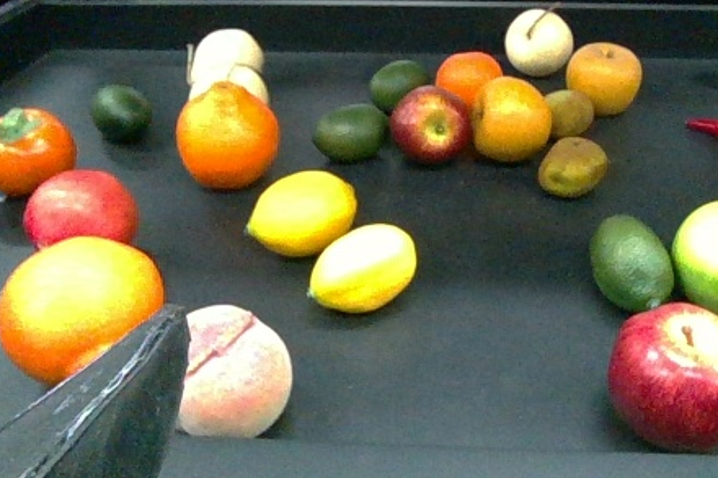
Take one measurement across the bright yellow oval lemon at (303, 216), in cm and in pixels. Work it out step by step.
True size ≈ 8.4 cm
Edge pixels: (281, 255), (329, 172)
Size in pixels = √((329 - 281)² + (255 - 172)²) = 96 px
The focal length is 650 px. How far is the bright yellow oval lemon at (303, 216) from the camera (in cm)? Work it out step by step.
Distance from the camera = focal length · true size / size in pixels = 650 · 8.4 / 96 = 56.9 cm
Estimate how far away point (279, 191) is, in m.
0.54
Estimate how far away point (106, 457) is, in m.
0.08
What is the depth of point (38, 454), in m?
0.07
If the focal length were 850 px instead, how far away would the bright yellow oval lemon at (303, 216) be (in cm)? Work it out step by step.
Distance from the camera = focal length · true size / size in pixels = 850 · 8.4 / 96 = 74.4 cm
